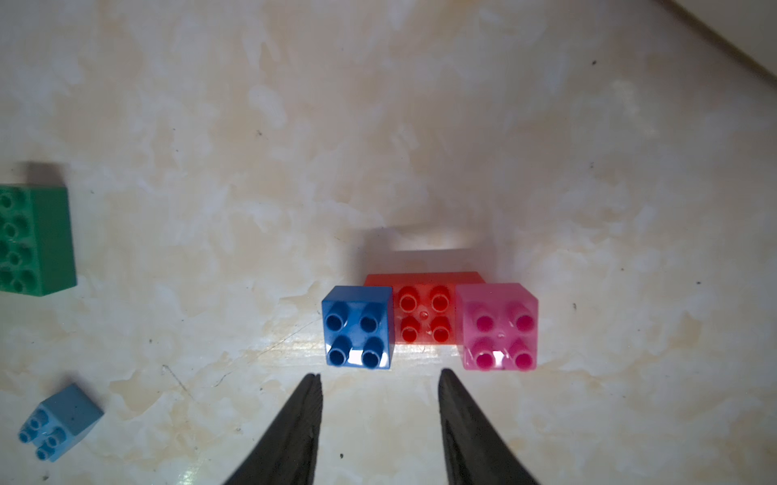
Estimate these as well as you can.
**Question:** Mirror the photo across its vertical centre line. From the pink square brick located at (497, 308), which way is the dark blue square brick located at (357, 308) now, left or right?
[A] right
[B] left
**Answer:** A

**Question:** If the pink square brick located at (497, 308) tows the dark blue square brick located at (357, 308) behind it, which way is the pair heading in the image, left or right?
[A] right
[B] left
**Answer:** A

